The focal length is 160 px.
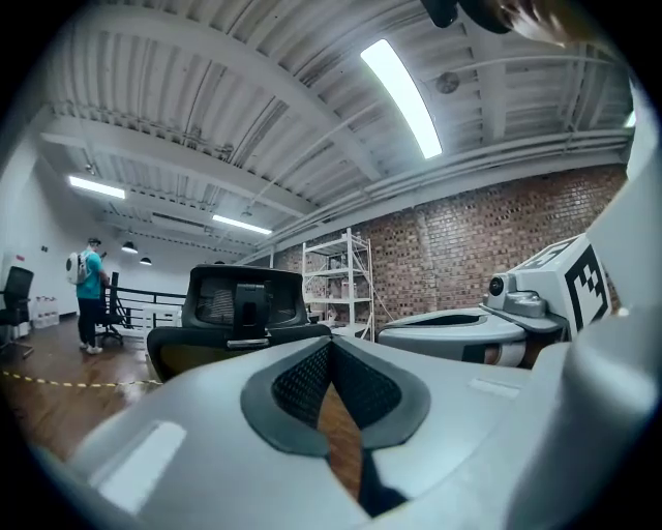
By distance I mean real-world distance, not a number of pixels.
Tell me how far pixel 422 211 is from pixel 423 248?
1.968 feet

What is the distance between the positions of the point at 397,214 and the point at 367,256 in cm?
87.3

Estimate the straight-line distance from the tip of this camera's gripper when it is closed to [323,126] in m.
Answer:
1.892

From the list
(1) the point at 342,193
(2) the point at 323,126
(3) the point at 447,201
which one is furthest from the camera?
(1) the point at 342,193

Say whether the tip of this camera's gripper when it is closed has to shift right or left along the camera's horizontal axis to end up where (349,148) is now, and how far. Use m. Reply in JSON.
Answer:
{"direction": "right", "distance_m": 0.188}

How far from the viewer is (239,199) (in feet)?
9.718

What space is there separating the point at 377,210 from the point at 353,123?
1.501 m

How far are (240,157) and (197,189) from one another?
4.781ft

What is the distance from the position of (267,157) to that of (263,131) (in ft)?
1.520

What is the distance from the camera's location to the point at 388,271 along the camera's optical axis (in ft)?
7.994

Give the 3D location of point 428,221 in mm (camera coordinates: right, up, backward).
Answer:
(1453, 619, -2106)

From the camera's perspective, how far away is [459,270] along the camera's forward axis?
1747 millimetres

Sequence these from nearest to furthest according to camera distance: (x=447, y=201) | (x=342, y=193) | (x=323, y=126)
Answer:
1. (x=323, y=126)
2. (x=447, y=201)
3. (x=342, y=193)

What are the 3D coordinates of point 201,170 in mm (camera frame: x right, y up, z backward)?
(-1880, 1314, -1649)

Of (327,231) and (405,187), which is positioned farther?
(327,231)

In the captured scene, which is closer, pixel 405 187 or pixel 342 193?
pixel 405 187

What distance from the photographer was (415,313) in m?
2.052

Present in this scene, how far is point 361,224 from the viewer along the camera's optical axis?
291.5 centimetres

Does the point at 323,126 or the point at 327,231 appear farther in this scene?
the point at 327,231

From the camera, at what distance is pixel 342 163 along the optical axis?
2.201 m

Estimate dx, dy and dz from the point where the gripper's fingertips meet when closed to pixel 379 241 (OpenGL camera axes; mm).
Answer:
(796, 403, -2515)

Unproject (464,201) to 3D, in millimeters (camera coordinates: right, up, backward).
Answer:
(1904, 873, -1767)

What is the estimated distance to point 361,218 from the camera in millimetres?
2912

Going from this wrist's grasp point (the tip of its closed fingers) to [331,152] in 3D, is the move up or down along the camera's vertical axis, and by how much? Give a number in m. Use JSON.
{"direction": "up", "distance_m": 1.641}

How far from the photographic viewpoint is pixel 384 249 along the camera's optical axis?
253.4cm

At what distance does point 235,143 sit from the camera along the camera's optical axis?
1647 mm

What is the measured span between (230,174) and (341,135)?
1779 mm
